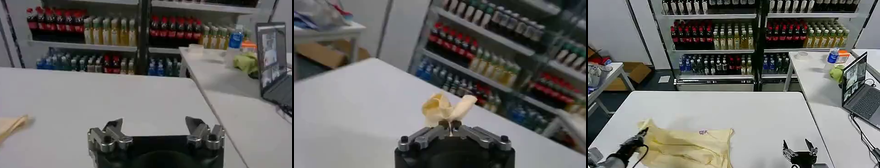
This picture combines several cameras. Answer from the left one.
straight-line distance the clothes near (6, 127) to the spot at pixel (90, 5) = 142.8 centimeters
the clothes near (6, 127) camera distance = 35.7 centimeters
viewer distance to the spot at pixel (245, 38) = 133.6 centimeters
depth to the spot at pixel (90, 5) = 151.1 centimeters
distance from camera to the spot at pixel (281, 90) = 58.1 centimeters
